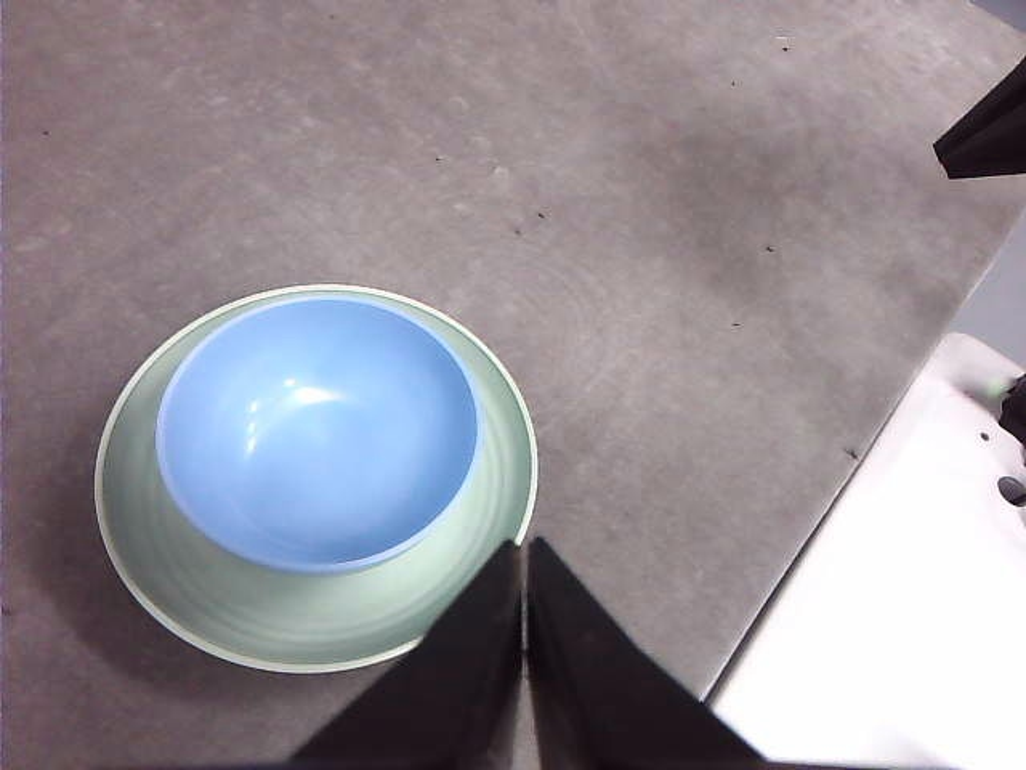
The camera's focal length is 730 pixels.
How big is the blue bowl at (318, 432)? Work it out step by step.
True span: about 13.3 cm
Edge pixels: (212, 539), (423, 328)
Span in pixels = sqrt((423 - 212)^2 + (539 - 328)^2) = 298 px
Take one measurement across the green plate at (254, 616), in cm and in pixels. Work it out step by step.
True span: about 20.0 cm
Edge pixels: (160, 620), (460, 326)
Span in pixels = sqrt((460 - 160)^2 + (620 - 326)^2) = 420 px
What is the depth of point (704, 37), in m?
0.65
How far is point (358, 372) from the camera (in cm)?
37.8
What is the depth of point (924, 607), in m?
0.39
